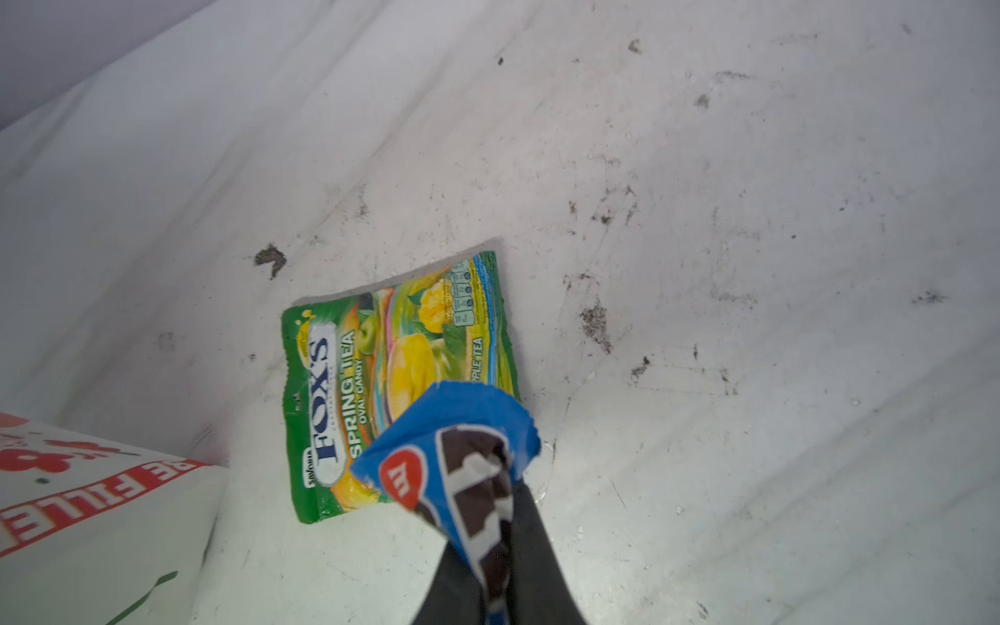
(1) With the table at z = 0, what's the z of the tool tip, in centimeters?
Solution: To bring its tips level with the table, the hand must descend 11.9cm.
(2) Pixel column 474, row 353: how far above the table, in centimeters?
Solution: Relative to the table, the height of pixel column 474, row 353 is 3.0cm.
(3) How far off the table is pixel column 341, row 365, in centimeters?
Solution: Relative to the table, the height of pixel column 341, row 365 is 2.5cm.
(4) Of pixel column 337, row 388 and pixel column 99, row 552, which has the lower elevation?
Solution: Of pixel column 337, row 388 and pixel column 99, row 552, pixel column 337, row 388 is lower.
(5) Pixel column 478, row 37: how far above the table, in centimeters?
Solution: Measured up from the table, pixel column 478, row 37 is at 0.0cm.
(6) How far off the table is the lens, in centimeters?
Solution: The camera is 21.6cm above the table.
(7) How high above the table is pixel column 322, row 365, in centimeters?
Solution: Pixel column 322, row 365 is 2.0cm above the table.
